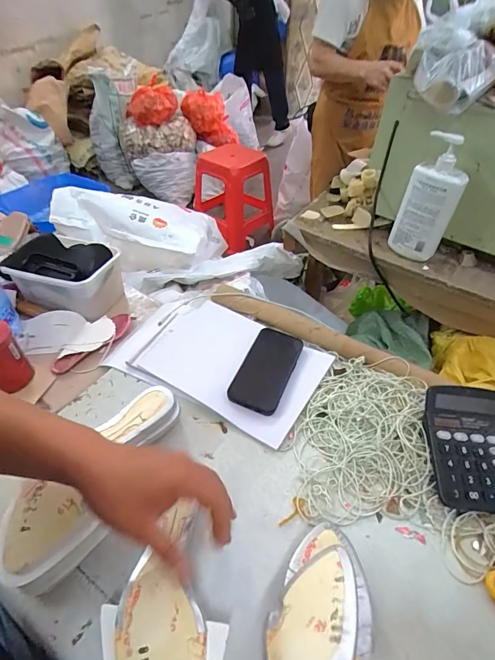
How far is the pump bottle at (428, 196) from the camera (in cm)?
85.8
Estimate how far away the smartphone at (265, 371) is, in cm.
57.9
